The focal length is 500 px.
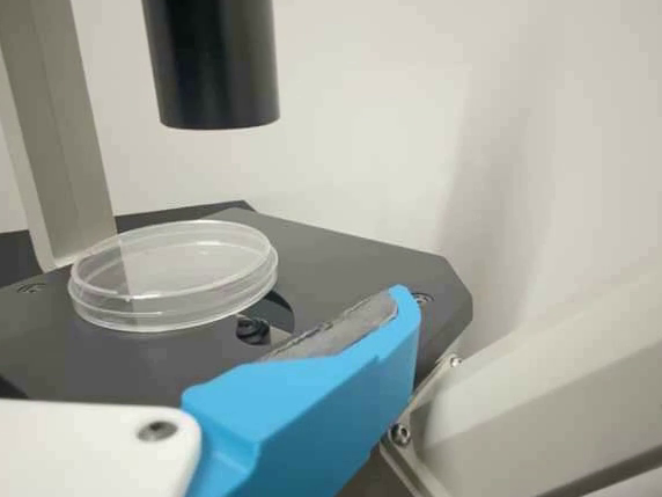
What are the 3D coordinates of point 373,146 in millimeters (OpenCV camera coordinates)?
(34, -83, 409)

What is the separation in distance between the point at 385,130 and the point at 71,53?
0.225 meters

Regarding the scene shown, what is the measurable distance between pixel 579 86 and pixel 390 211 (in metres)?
0.169

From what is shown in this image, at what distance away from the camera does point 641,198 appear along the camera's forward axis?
277 millimetres

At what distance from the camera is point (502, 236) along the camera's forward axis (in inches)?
13.49

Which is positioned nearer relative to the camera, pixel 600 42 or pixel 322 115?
pixel 600 42

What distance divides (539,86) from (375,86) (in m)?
0.129

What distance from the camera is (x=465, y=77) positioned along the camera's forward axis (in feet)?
1.096

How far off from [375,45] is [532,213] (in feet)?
0.559

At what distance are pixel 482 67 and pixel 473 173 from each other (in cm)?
6.8

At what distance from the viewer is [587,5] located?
0.903 feet

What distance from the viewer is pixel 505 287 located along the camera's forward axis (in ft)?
1.152

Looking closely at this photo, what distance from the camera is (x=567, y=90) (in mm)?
291

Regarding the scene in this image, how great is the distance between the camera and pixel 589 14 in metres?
0.275

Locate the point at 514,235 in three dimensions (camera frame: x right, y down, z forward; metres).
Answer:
(0.122, -0.008, 0.335)

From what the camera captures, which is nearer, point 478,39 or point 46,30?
point 46,30

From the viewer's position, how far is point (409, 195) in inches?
15.61

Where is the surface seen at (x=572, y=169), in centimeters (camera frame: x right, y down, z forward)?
(14.3, -4.7, 29.8)

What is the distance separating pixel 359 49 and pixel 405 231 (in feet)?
0.478

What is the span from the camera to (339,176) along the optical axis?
44.5cm

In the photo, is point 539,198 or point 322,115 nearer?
point 539,198
